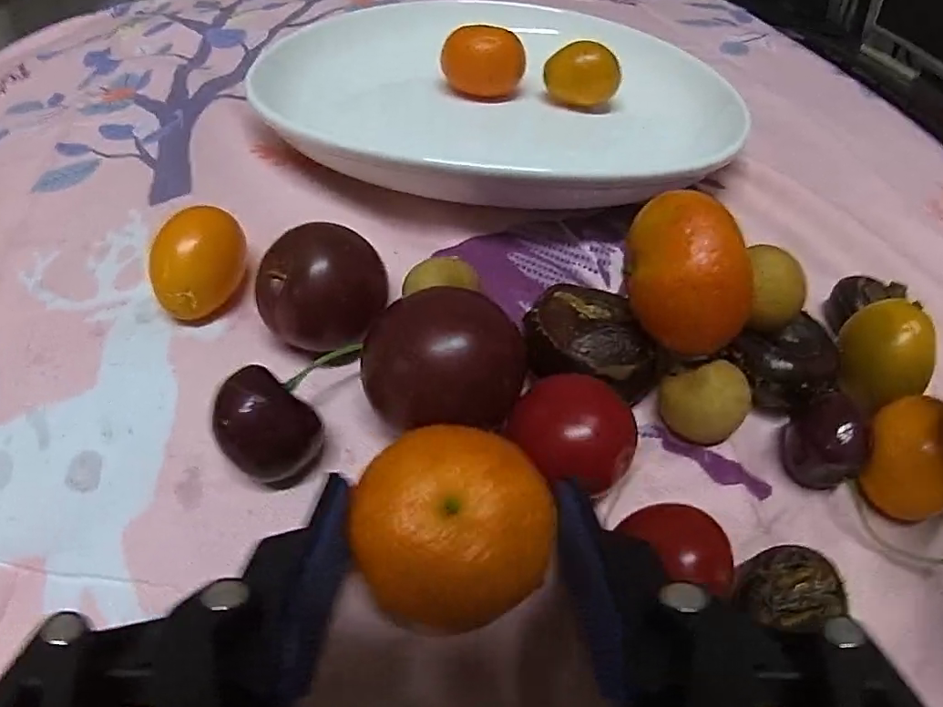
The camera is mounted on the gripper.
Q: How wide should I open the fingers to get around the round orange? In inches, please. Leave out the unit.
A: 1.6
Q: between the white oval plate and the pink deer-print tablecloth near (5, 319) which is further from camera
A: white oval plate
